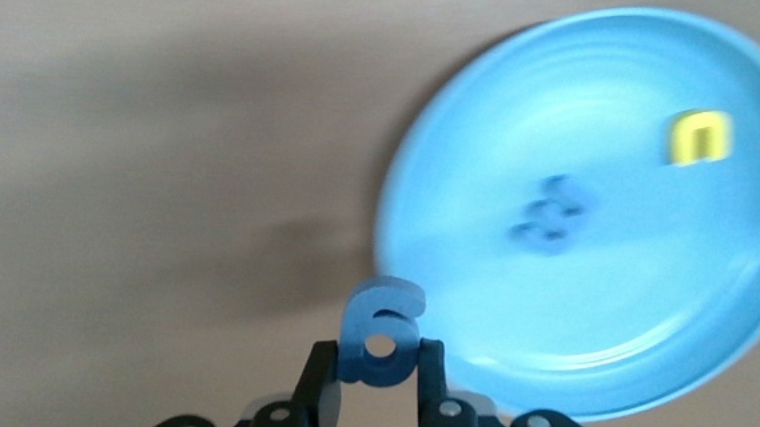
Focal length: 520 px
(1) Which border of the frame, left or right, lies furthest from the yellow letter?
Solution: left
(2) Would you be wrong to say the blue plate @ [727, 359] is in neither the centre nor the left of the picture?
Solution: no
